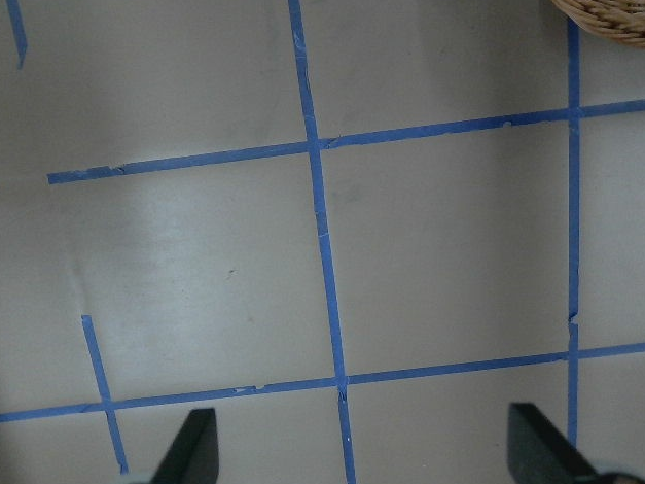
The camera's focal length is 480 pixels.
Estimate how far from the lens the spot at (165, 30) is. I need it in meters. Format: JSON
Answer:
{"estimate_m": 0.413}
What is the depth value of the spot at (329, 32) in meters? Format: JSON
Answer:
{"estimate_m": 0.412}
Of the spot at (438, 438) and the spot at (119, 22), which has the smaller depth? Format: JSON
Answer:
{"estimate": "spot at (119, 22)"}
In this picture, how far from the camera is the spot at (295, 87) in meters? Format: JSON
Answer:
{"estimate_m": 0.423}
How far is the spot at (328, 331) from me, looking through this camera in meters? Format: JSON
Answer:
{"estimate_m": 0.477}
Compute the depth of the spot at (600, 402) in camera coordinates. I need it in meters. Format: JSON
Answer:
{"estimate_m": 0.494}
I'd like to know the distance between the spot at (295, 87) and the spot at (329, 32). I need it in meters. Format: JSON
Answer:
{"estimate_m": 0.054}
